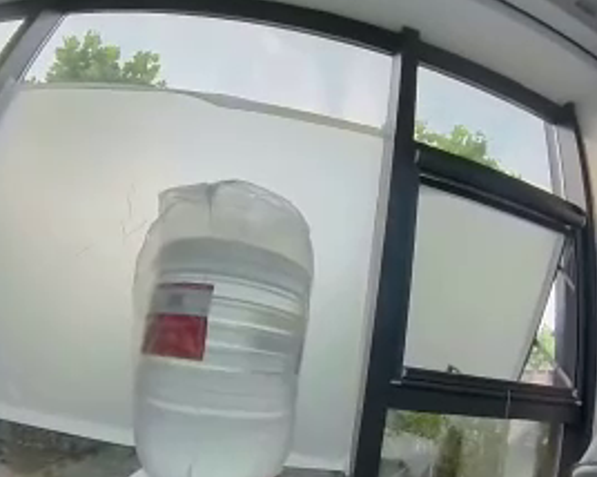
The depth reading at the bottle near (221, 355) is 0.40 metres.
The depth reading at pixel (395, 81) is 1.35 metres.
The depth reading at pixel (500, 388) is 0.92 metres.
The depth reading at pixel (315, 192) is 1.17 metres.
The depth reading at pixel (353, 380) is 0.95 metres.
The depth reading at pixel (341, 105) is 1.33 metres.
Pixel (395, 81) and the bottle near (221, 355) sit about 1.33 metres from each other.
